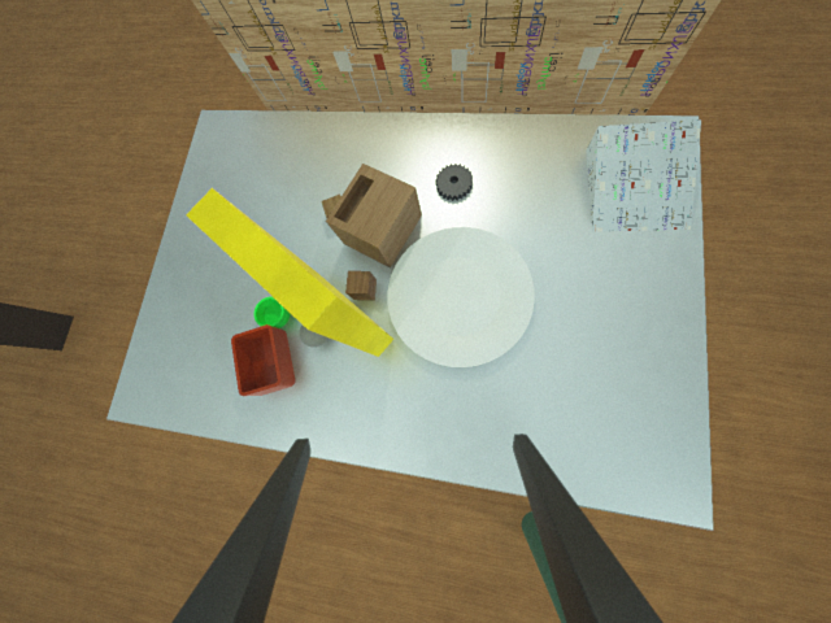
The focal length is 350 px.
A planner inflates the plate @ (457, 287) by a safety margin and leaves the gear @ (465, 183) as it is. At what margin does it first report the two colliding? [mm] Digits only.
50
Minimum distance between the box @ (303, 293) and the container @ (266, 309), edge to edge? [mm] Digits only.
32
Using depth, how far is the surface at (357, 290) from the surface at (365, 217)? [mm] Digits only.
97
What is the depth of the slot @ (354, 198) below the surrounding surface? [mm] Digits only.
25
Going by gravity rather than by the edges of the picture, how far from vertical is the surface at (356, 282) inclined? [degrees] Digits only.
90
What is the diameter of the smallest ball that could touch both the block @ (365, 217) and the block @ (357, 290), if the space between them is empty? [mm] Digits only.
25
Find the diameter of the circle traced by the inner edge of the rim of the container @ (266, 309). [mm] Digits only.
39
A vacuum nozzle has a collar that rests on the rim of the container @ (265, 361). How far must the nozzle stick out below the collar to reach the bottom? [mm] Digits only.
36
